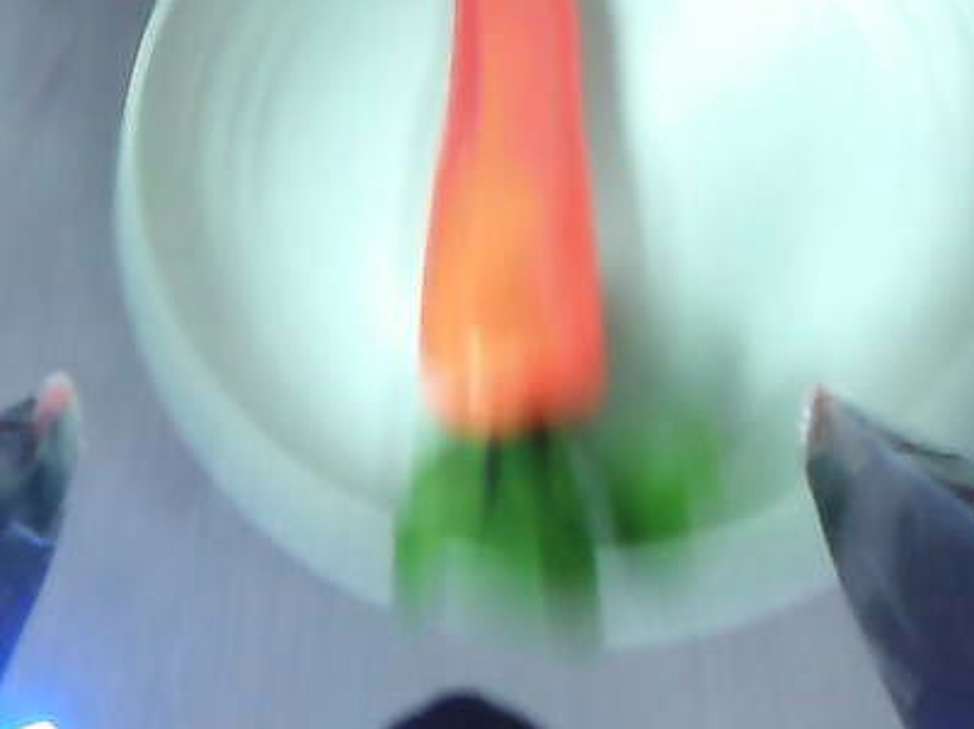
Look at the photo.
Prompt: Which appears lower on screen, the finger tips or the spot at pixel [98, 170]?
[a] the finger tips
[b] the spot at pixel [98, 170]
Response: a

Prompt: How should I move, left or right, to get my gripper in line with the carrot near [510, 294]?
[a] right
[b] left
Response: a

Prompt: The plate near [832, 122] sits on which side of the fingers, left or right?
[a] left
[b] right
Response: b

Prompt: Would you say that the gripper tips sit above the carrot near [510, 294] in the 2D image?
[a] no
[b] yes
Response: a

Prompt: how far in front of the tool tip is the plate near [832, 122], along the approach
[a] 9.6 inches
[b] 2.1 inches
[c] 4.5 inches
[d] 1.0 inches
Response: c

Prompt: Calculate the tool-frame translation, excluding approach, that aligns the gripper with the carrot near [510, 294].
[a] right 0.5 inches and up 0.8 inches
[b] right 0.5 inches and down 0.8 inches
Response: b

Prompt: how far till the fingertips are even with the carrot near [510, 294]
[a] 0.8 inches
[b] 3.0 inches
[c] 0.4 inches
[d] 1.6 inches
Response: b

